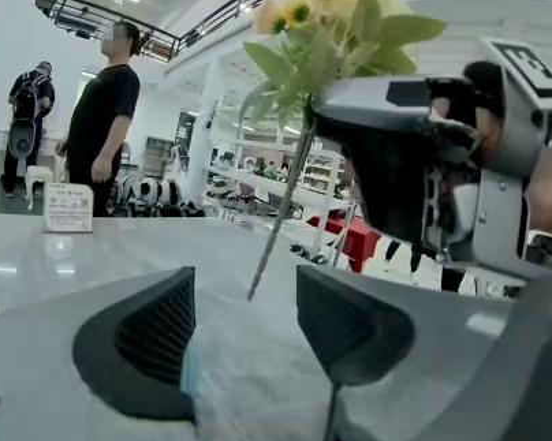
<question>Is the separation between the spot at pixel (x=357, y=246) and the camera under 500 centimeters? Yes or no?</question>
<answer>yes</answer>
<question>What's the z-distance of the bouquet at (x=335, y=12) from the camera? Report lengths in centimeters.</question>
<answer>Somewhere near 10.5 centimeters.</answer>
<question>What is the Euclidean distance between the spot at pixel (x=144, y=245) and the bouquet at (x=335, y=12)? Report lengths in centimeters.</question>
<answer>Straight line: 55.0 centimeters.</answer>
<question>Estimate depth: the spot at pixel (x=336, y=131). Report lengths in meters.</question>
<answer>Maybe 0.144 meters.</answer>
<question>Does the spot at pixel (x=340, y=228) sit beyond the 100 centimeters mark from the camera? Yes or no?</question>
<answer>yes</answer>
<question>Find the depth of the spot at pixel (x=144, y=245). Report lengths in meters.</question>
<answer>Looks like 0.449 meters.</answer>
